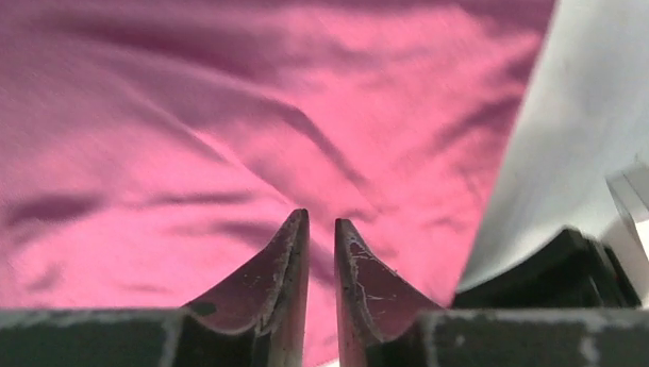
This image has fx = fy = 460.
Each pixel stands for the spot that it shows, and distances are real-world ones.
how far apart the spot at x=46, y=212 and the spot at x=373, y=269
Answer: About 0.110 m apart.
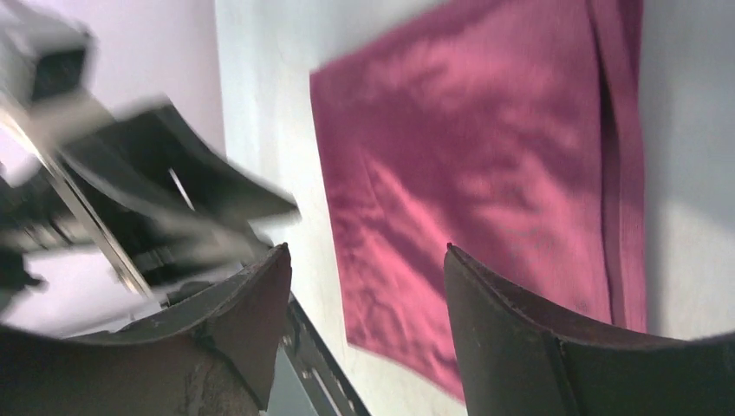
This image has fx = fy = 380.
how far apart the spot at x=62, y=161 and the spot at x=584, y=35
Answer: About 0.255 m apart.
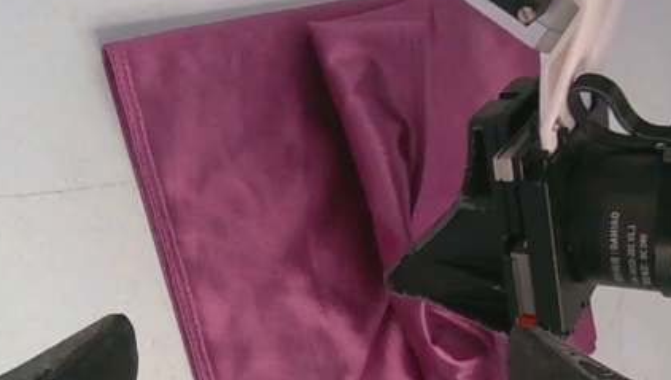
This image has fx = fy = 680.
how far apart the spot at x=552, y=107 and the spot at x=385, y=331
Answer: About 0.189 m apart.
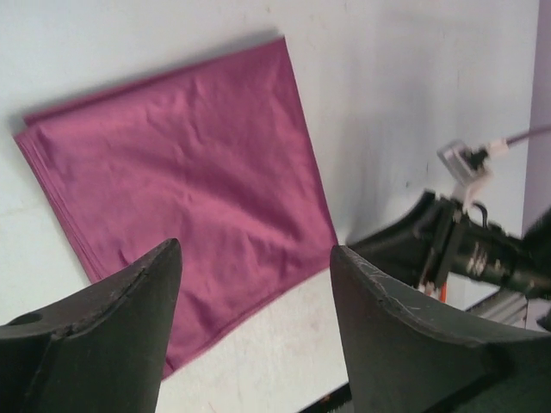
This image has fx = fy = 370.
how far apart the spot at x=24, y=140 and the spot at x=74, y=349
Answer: About 0.244 m apart.
